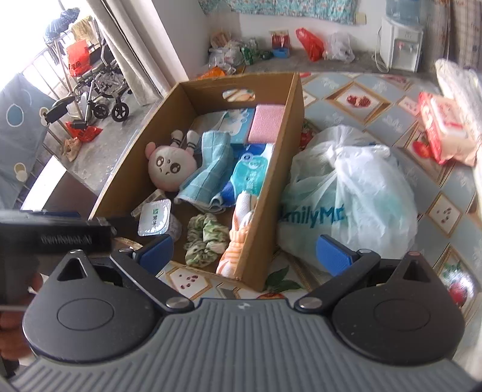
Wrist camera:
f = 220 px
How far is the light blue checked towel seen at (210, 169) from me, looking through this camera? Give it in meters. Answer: About 0.373 m.
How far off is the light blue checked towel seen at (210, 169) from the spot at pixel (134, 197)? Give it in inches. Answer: Close to 6.5 in.
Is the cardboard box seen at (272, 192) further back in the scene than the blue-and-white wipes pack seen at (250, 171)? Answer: no
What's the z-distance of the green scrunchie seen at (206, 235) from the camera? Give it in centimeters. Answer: Maybe 33.1 cm.
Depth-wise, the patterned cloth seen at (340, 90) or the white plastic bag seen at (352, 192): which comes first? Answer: The nearer one is the white plastic bag.
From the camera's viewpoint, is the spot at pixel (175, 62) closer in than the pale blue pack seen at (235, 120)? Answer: no
